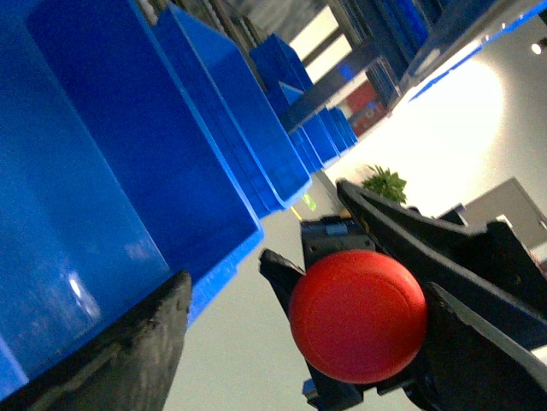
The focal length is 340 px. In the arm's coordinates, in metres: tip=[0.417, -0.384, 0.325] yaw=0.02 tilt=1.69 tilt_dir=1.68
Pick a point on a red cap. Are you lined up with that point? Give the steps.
Red cap: pixel (358, 316)
Where the gripper would land if lowered straight down: (302, 281)
Error right in the picture ≈ 0.013 m
Error up in the picture ≈ -0.013 m
Picture right, in the arm's axes = (cos(yaw), sin(yaw)) = (cos(0.02), sin(0.02)) = (1.000, 0.020)
Picture up, in the arm's axes = (-sin(yaw), cos(yaw)) = (-0.020, 1.000)
Move = error right · picture right + error up · picture up = 0.013 · (1.000, 0.020) + (-0.013) · (-0.020, 1.000) = (0.013, -0.013) m
Goal = tip + move = (0.417, -0.384) + (0.013, -0.013) = (0.430, -0.397) m
Distance to move = √(0.013² + (-0.013)²) = 0.018 m
Lined up (within 0.02 m)? 0.018 < 0.02, so yes
